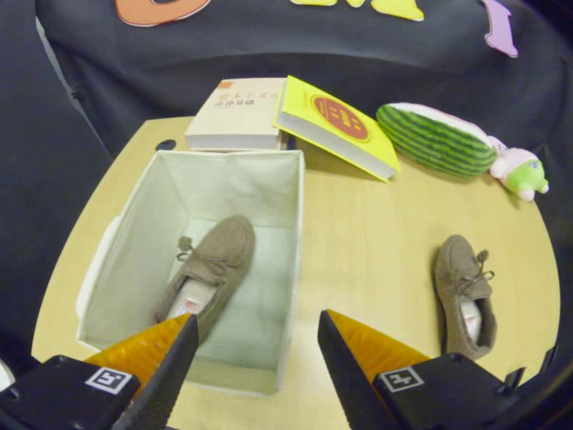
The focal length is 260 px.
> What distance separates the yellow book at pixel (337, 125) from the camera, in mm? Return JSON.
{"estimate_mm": 430}
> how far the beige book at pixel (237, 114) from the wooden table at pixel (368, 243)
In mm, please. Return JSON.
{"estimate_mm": 350}
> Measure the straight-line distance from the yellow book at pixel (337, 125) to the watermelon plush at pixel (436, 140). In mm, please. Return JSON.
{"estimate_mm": 216}
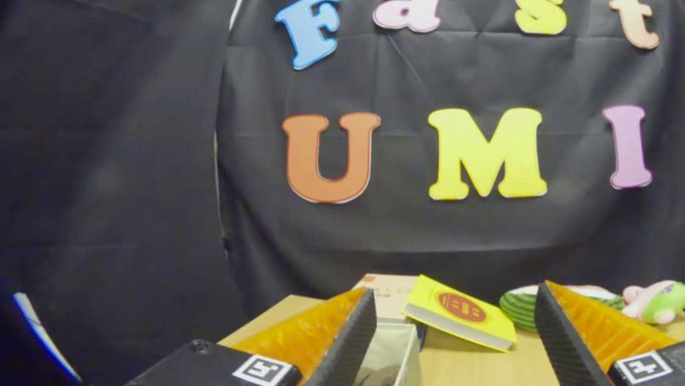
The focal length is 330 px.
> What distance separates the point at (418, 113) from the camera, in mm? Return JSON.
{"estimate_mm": 986}
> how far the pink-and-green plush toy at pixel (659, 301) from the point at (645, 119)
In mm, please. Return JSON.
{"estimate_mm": 715}
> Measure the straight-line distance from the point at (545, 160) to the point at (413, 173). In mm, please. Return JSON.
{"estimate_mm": 420}
